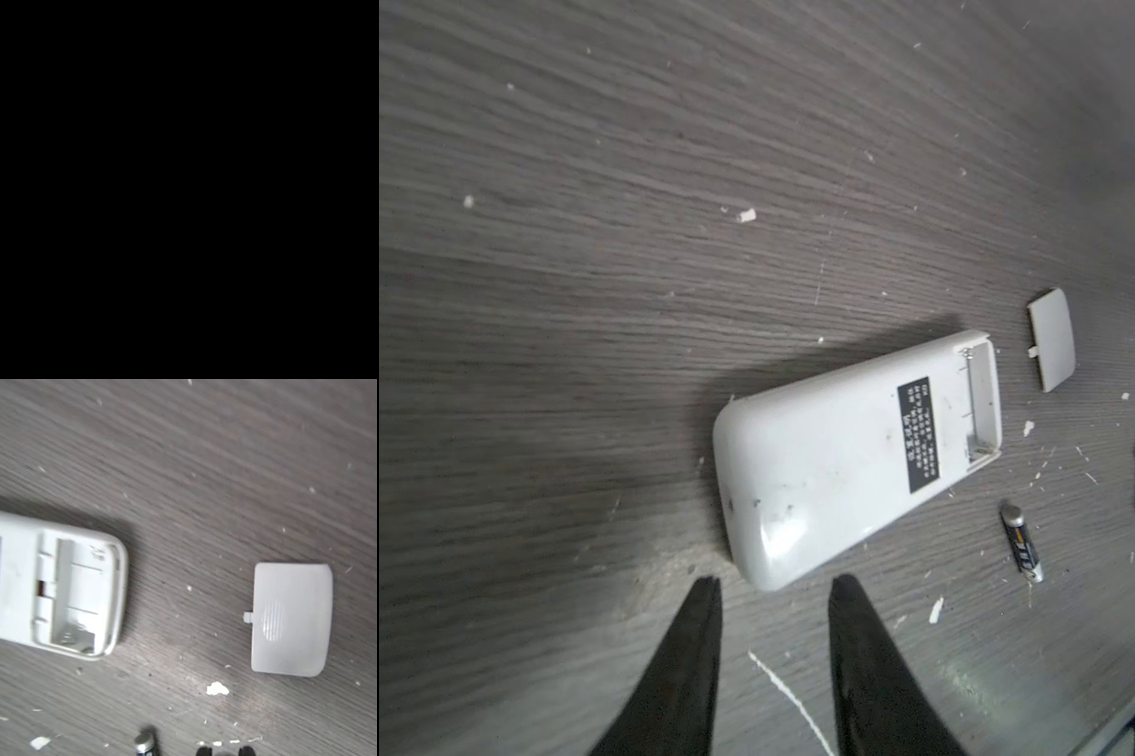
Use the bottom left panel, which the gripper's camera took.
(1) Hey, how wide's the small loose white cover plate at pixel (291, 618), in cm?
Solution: approx. 4.0 cm
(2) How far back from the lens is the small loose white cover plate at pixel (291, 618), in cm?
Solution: approx. 12.7 cm
